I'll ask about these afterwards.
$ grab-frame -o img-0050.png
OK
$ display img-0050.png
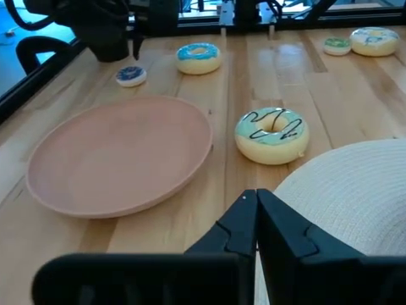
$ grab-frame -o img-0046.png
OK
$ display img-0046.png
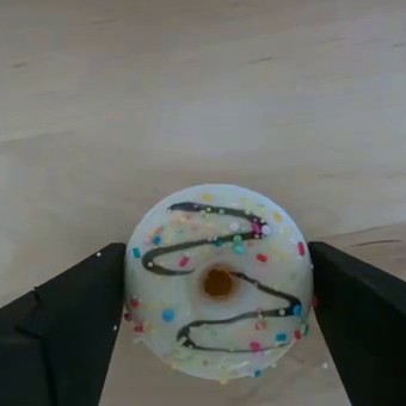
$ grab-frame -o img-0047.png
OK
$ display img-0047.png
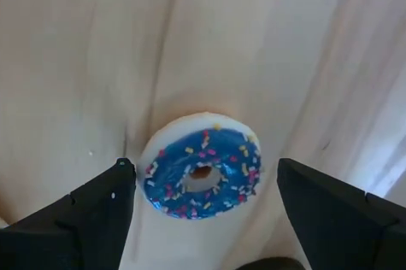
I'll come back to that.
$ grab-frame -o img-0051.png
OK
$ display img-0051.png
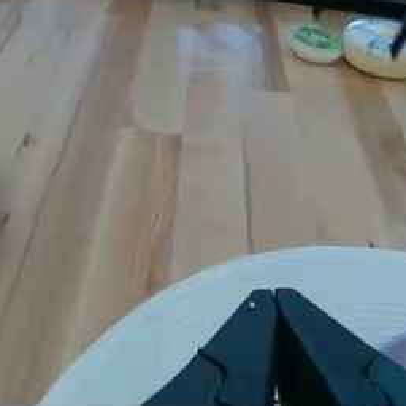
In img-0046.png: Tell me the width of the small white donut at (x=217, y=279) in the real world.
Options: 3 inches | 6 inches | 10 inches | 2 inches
2 inches
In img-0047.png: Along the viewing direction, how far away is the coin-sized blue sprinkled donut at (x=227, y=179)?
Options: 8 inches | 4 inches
4 inches
